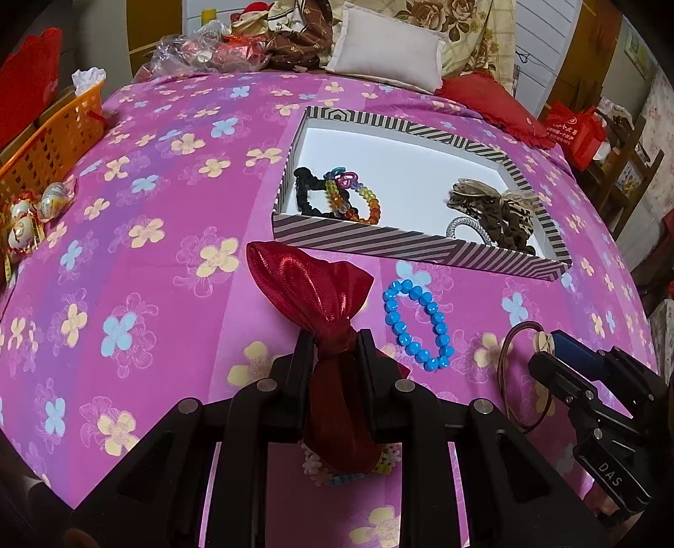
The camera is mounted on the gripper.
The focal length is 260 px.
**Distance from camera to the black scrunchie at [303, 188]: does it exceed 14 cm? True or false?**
True.

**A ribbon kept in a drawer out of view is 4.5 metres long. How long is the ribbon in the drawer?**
The ribbon in the drawer is 4.5 metres long.

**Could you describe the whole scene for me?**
A black gripper holds a shiny dark red piece of fabric over a purple cloth printed with yellow and blue flowers. A shallow white box with striped sides holds hair ties and beaded bands, and a blue beaded bracelet lies just outside it. A pale cushion, plastic bags and an orange basket sit around the edges.

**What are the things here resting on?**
A purple flowered cloth

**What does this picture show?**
It shows a gripper grasping a shiny red fabric accessory near a striped open box of hair ties and bracelets.

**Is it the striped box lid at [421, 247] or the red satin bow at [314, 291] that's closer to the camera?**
The red satin bow.

